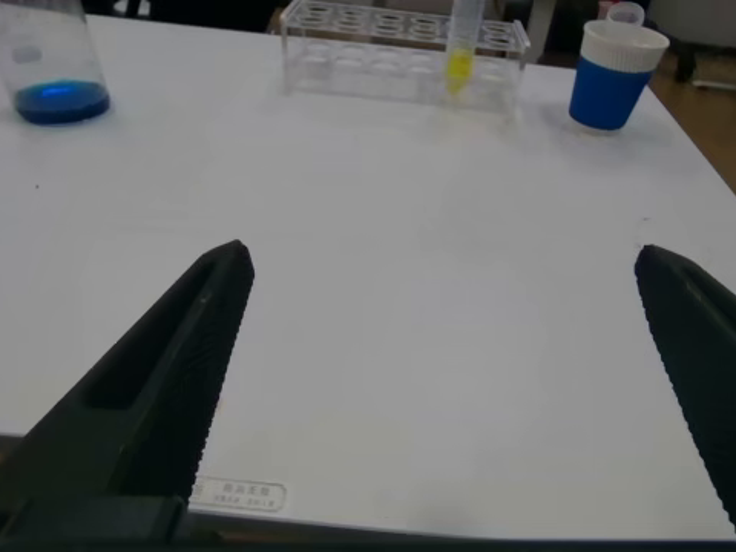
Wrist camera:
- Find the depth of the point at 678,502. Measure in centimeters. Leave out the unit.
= 21.9
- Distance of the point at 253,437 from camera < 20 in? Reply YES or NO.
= YES
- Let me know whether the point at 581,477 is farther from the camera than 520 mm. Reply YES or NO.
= NO
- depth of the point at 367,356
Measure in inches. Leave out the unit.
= 10.9
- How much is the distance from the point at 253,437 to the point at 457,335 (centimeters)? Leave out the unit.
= 12.6
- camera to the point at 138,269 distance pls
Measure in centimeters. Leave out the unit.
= 32.3
